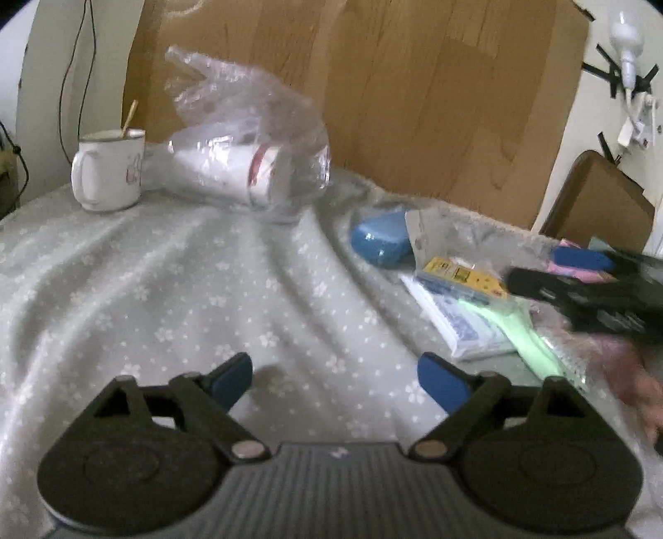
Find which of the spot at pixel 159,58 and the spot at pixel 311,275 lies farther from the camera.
The spot at pixel 159,58.
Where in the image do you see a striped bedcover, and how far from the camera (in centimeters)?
I'd need a view that shows the striped bedcover, and this one doesn't.
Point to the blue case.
381,241
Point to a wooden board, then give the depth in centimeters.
414,83, 36.0 centimetres
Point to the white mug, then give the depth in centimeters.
110,168, 24.1 centimetres
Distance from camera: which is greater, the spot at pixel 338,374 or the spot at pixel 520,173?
The spot at pixel 520,173.
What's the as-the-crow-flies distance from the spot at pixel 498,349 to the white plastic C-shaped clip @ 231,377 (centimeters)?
I don't see the white plastic C-shaped clip anywhere in the frame.
